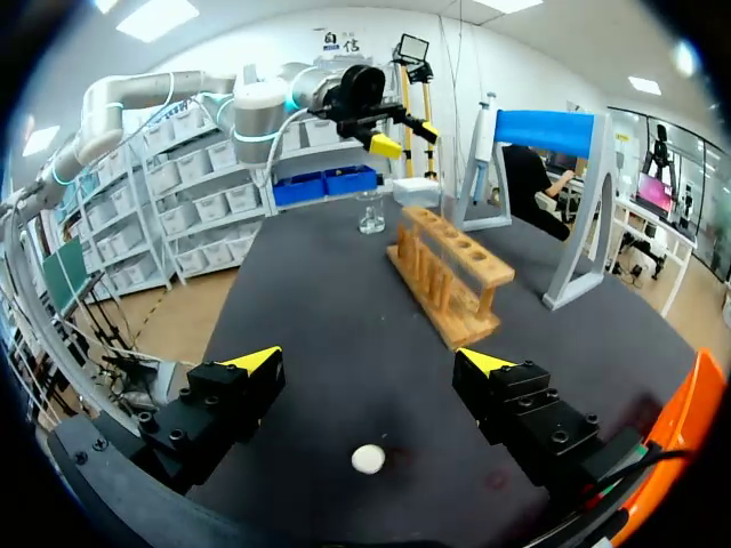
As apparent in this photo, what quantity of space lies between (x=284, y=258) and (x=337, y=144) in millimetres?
1565

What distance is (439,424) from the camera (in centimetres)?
16.9

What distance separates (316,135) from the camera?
1.657 meters

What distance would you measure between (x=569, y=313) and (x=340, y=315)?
321 millimetres

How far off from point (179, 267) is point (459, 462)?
264.3 centimetres

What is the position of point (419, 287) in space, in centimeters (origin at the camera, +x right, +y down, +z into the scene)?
(6.8, 2.7, 32.7)

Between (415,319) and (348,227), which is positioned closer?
(415,319)

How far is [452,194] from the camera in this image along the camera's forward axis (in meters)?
0.259

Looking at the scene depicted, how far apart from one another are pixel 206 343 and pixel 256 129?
1.489 m

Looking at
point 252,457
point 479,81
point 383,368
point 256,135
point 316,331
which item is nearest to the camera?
point 252,457

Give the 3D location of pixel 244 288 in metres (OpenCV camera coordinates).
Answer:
(-0.225, 0.038, 0.392)

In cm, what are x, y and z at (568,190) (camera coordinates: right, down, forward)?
(262.4, -102.3, 226.9)

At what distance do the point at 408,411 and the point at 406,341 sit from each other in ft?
0.288

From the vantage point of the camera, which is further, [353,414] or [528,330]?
[528,330]

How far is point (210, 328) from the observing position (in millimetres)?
1396

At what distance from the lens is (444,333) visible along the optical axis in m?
0.249

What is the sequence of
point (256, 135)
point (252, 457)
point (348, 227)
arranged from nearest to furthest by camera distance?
1. point (252, 457)
2. point (256, 135)
3. point (348, 227)

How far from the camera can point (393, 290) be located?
349mm

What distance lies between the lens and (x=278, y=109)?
340mm

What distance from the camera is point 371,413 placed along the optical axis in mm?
188

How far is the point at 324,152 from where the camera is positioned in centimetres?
219.9

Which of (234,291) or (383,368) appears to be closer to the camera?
(383,368)

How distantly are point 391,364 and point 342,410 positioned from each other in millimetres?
71
